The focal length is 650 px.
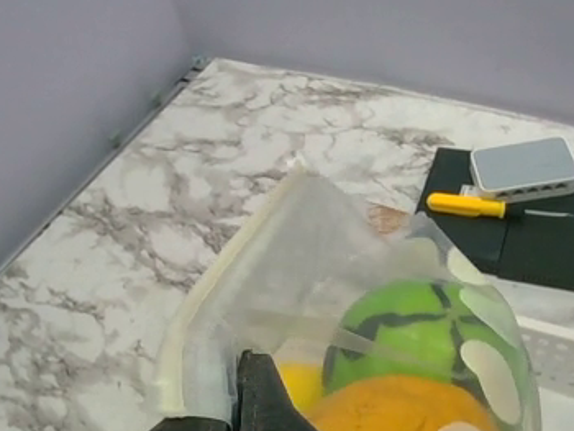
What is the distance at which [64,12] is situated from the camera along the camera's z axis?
88.8cm

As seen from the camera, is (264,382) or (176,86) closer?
(264,382)

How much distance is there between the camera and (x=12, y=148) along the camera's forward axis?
0.866m

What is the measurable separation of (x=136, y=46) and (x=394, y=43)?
39.6 centimetres

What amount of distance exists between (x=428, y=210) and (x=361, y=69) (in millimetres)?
307

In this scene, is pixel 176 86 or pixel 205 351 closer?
pixel 205 351

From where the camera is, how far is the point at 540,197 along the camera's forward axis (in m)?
0.697

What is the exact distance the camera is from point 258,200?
32.37 inches

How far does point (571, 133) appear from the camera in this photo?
0.796m

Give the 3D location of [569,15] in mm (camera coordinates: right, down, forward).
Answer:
(306, -215, 725)

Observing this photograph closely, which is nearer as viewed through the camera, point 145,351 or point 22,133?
point 145,351

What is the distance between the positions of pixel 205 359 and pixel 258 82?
909mm

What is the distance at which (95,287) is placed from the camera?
0.775 m

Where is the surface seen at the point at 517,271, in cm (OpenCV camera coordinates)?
(23.1, 5.6, 64.7)

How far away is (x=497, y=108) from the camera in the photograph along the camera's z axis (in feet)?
2.809

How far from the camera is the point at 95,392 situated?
26.33 inches

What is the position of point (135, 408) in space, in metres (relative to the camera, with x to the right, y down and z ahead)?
(-0.158, 0.200, 0.646)

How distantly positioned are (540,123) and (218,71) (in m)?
0.493

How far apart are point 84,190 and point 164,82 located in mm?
263

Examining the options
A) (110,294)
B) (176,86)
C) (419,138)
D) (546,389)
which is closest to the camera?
(546,389)

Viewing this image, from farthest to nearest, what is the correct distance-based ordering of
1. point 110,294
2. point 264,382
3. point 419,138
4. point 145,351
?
point 419,138 > point 110,294 > point 145,351 > point 264,382

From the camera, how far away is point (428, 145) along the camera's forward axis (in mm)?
832

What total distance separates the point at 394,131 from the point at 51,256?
47.6 cm
